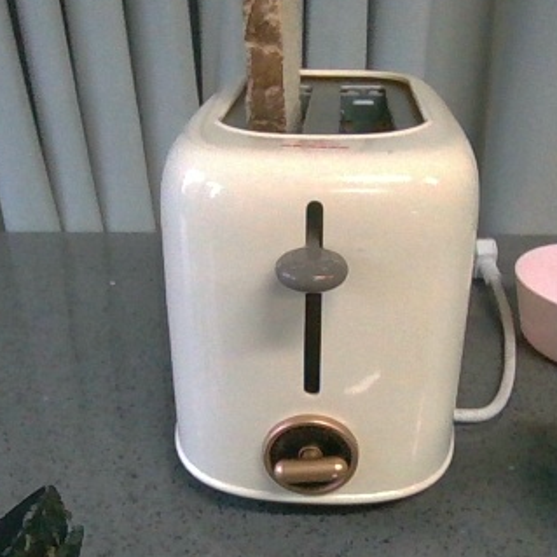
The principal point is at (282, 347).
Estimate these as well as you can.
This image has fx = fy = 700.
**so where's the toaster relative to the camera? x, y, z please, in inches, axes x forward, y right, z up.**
(9.7, 0.5, 1.5)

